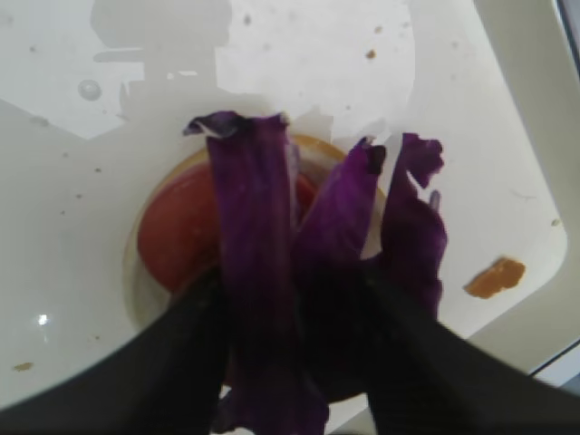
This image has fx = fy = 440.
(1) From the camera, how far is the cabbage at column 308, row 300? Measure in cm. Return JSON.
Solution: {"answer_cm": 11.7}
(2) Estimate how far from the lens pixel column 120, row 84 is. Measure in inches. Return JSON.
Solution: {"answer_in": 5.2}
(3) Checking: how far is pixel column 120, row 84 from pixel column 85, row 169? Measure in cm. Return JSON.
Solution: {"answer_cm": 2.8}
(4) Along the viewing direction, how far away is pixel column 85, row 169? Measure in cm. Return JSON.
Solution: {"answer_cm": 13.8}
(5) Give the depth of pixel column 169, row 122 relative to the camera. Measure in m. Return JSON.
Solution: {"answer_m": 0.138}
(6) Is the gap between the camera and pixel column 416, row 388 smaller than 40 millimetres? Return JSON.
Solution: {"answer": false}
